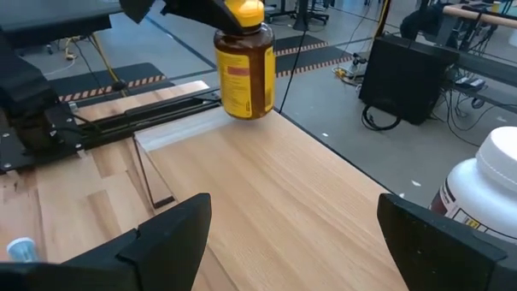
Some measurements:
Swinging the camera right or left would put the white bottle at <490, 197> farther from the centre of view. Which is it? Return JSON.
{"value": "left"}

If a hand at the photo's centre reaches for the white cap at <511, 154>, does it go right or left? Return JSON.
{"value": "right"}

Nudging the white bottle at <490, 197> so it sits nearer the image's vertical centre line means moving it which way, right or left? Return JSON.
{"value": "left"}

